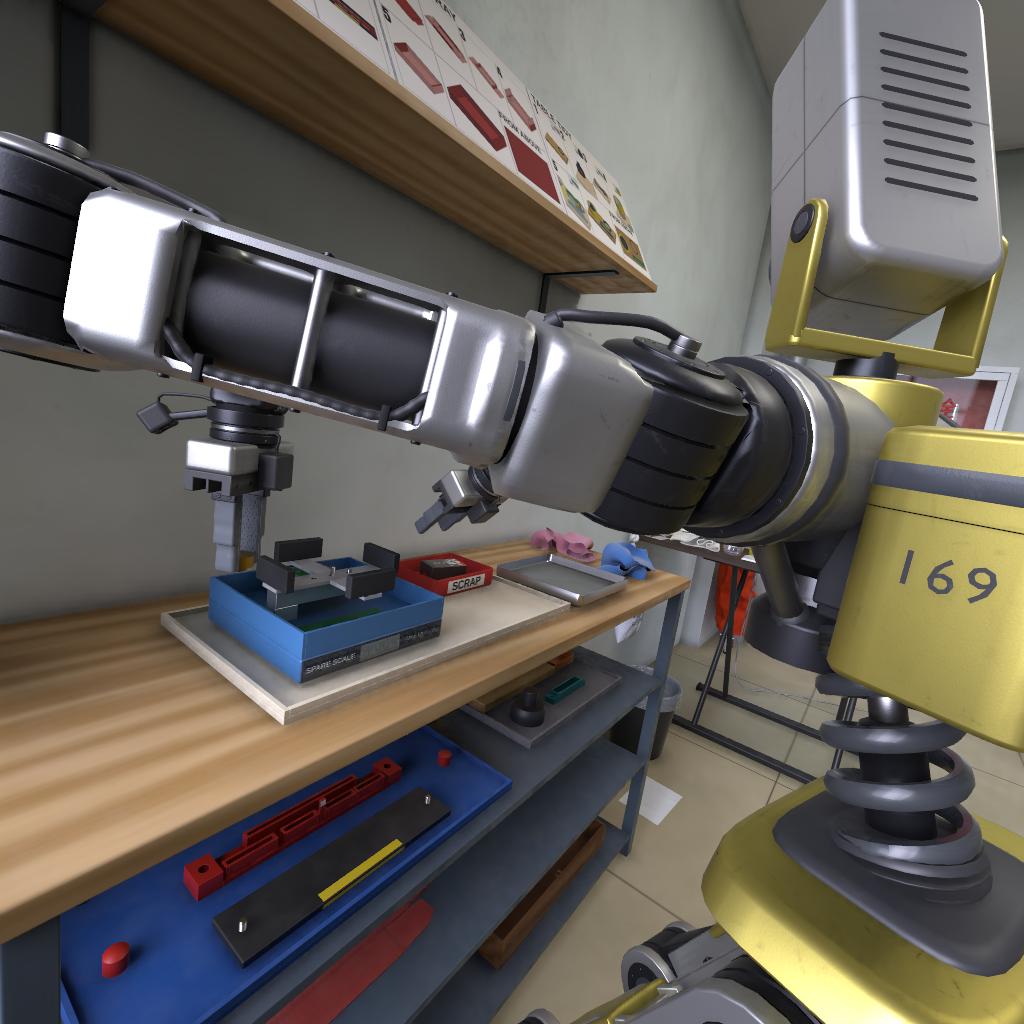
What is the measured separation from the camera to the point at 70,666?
22.44 inches

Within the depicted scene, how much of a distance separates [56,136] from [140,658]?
555 millimetres

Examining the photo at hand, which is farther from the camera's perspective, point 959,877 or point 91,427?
point 91,427

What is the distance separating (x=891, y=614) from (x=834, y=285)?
0.784ft

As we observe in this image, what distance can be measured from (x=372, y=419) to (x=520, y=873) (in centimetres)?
104.3

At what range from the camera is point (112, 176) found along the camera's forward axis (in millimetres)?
238

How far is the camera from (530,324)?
9.66 inches

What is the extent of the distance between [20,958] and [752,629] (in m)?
0.553

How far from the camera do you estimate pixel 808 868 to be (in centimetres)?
35.6

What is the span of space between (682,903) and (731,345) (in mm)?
2365

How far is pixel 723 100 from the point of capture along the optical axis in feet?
6.417

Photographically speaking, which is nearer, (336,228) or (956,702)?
(956,702)

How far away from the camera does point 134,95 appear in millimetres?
632

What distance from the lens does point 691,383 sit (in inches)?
9.82

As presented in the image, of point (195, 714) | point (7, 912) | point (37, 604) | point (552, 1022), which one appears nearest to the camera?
point (7, 912)

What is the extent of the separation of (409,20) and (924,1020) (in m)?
1.129

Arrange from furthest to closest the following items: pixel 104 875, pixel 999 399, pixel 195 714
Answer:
pixel 999 399, pixel 195 714, pixel 104 875

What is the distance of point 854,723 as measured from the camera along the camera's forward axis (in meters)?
0.428

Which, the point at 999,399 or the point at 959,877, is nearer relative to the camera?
the point at 959,877

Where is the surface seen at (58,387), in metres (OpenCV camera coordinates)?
(-0.547, -0.150, 0.634)

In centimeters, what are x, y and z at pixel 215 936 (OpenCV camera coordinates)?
(-32.1, 45.9, 56.9)

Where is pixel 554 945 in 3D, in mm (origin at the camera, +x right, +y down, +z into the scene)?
(95, 967, 1172)

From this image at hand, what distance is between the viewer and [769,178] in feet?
8.428
